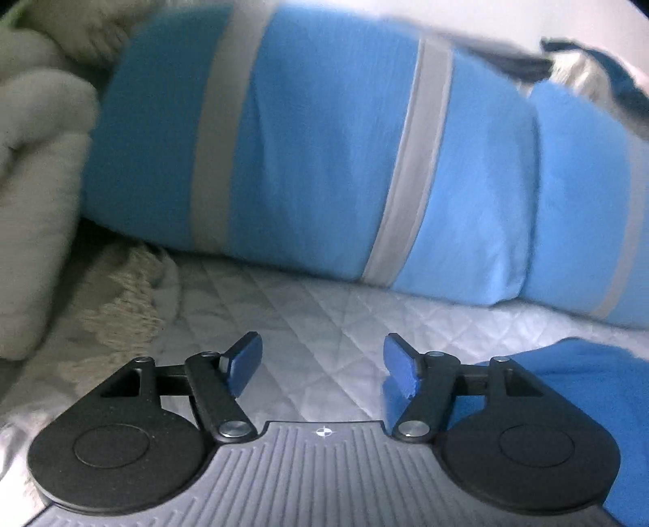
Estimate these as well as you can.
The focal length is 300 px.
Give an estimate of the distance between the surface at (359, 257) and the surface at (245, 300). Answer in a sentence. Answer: The distance from the surface at (359, 257) to the surface at (245, 300) is 13.2 centimeters.
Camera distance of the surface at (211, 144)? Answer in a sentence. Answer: The estimated depth of the surface at (211, 144) from the camera is 26.4 centimeters.
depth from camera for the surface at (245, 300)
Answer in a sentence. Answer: Seen from the camera, the surface at (245, 300) lies at a depth of 31.7 centimeters.
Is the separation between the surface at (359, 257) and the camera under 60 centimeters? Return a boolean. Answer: true
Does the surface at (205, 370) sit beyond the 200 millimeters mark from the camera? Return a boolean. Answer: false
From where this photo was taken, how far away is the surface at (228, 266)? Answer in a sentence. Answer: Relative to the camera, the surface at (228, 266) sits at a depth of 35.2 centimeters.
